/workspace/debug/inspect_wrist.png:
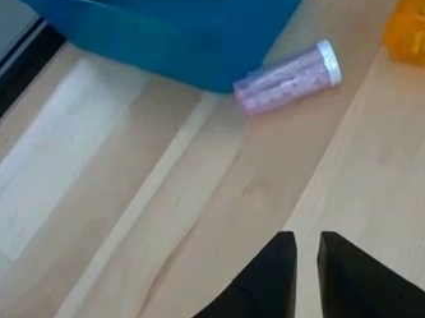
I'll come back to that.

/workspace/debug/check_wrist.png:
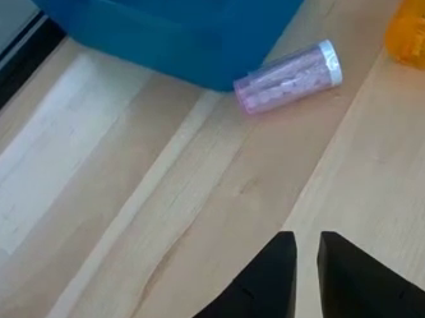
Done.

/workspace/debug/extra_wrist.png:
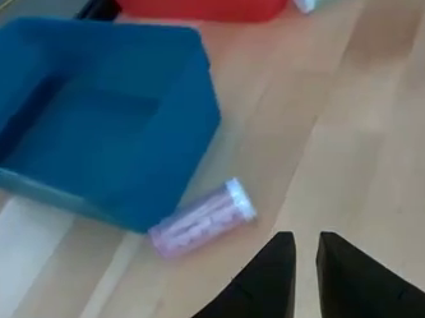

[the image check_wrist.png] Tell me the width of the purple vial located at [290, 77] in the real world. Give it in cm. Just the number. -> 2.5
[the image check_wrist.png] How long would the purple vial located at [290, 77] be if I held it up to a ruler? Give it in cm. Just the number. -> 6.2
